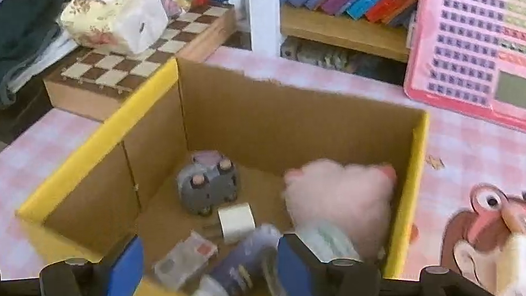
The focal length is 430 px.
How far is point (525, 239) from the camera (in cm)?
28.8
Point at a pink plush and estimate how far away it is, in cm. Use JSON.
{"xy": [350, 195], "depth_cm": 31.3}
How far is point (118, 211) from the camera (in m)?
0.381
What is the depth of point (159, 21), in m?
0.578
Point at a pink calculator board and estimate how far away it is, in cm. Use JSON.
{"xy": [515, 43], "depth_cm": 42.7}
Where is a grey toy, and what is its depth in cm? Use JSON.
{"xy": [207, 183], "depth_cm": 38.6}
